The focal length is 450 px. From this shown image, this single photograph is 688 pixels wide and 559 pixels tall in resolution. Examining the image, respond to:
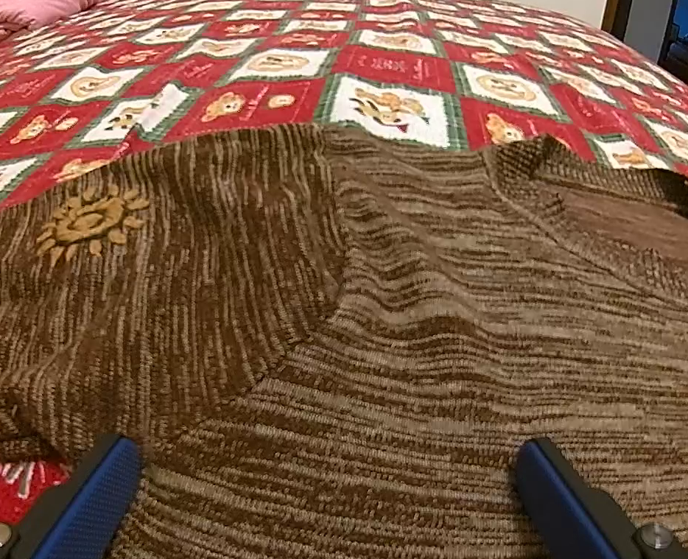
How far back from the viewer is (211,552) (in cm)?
8.3

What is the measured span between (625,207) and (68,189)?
28.8cm

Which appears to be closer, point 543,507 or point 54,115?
point 543,507

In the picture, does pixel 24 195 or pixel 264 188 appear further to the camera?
pixel 24 195

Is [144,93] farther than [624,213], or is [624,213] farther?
[144,93]

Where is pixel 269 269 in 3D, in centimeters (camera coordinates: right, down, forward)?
(-2.4, -0.3, 14.6)

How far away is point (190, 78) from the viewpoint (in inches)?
13.21

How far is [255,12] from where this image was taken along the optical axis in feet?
1.85

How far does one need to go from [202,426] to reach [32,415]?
0.05 metres

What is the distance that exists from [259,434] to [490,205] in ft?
0.46

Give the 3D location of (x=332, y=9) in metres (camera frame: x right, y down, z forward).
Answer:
(-0.013, -0.400, 0.586)

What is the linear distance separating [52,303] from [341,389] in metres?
0.11

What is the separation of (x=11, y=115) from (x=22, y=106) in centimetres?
1.8

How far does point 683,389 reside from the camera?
0.396 feet

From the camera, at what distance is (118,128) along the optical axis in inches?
10.71

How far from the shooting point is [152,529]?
0.282ft

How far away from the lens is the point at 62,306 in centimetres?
13.6

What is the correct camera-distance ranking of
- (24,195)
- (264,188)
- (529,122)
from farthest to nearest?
(529,122), (24,195), (264,188)

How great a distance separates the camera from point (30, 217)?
0.18m

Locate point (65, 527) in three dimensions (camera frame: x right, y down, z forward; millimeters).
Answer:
(-51, 45, 63)

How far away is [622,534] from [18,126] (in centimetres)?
43.5

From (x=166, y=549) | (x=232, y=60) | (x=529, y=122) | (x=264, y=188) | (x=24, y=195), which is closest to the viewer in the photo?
(x=166, y=549)

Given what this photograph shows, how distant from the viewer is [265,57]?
0.36 meters
